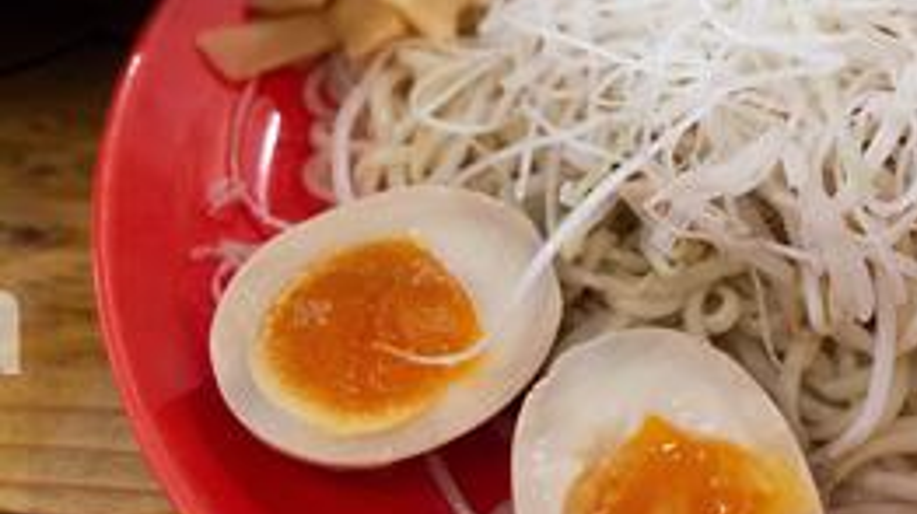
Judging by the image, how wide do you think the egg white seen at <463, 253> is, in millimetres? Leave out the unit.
41

